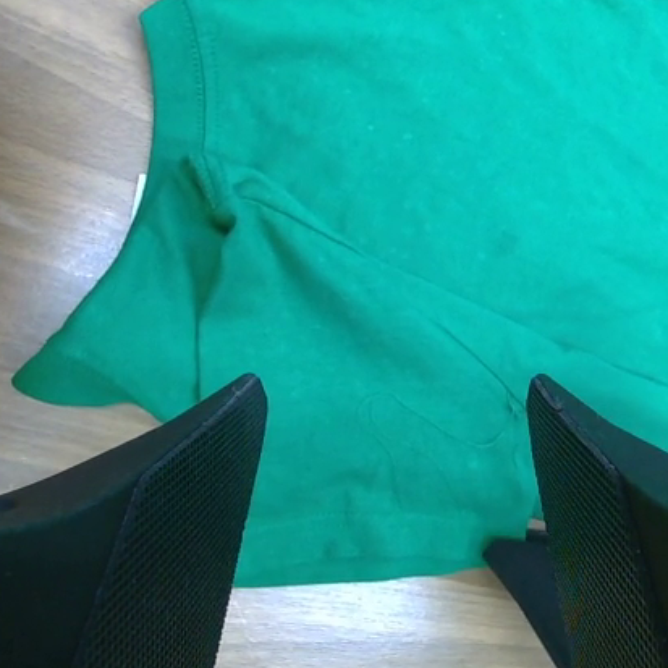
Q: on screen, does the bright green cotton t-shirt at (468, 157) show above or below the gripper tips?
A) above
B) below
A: A
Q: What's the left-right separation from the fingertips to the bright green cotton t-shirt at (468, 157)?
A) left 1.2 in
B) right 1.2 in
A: B
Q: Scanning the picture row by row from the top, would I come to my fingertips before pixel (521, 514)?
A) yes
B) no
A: A
